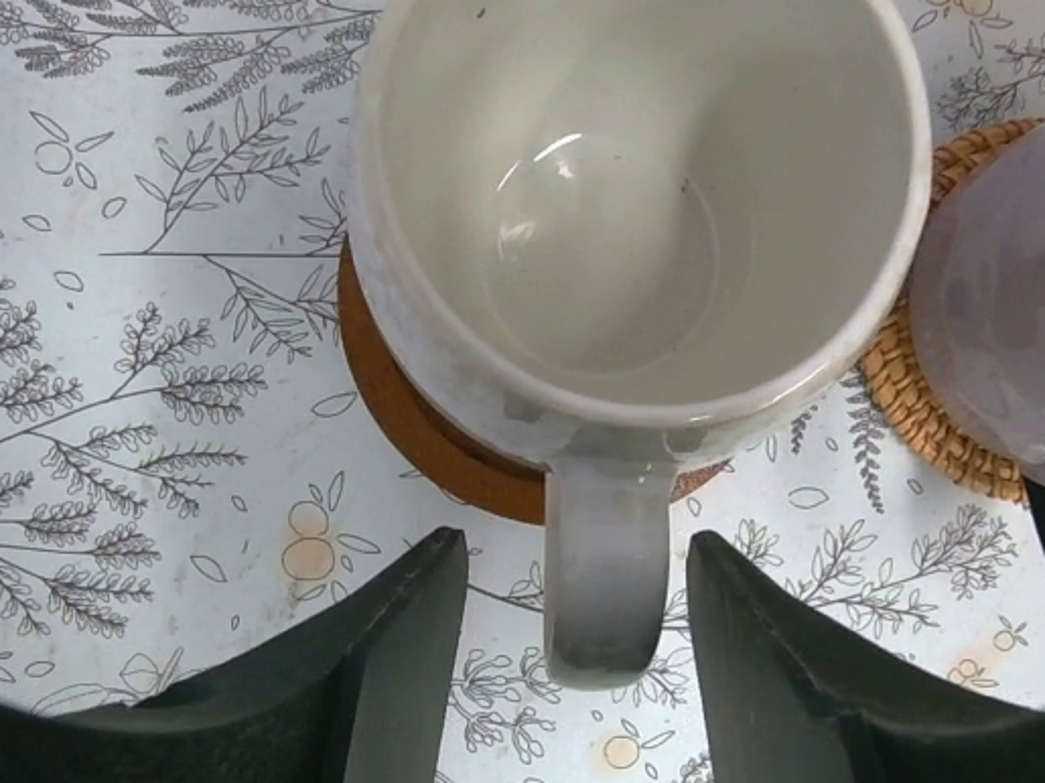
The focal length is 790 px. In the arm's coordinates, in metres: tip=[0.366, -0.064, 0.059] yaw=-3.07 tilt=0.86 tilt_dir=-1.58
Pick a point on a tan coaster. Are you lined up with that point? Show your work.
Tan coaster: pixel (463, 467)
Where the gripper would land if lowered vertically: (574, 545)
Offset right in the picture ≈ -0.022 m
Offset up in the picture ≈ 0.013 m
Picture right, in the arm's axes = (cos(yaw), sin(yaw)) = (cos(-3.07), sin(-3.07)) = (-0.997, -0.072)
Picture up, in the arm's axes = (-sin(yaw), cos(yaw)) = (0.072, -0.997)
Move = offset right × picture right + offset up × picture up = -0.022 × (-0.997, -0.072) + 0.013 × (0.072, -0.997) = (0.023, -0.011) m
Target = tip + move = (0.366, -0.064) + (0.023, -0.011) = (0.389, -0.075) m
Length of the move = √(0.023² + (-0.011)²) = 0.025 m
Lined up (within 0.02 m)? 0.025 ≥ 0.02, so no
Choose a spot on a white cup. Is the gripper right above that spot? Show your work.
White cup: pixel (644, 163)
Where the gripper would land if lowered vertically: (574, 545)
Offset right in the picture ≈ 0.014 m
Offset up in the picture ≈ 0.075 m
Picture right, in the arm's axes = (cos(yaw), sin(yaw)) = (cos(-3.07), sin(-3.07)) = (-0.997, -0.072)
Picture up, in the arm's axes = (-sin(yaw), cos(yaw)) = (0.072, -0.997)
Move = offset right × picture right + offset up × picture up = 0.014 × (-0.997, -0.072) + 0.075 × (0.072, -0.997) = (-0.009, -0.076) m
Target = tip + move = (0.366, -0.064) + (-0.009, -0.076) = (0.357, -0.140) m
Length of the move = √((-0.009)² + (-0.076)²) = 0.077 m
Lined up (within 0.02 m)? 0.077 ≥ 0.02, so no
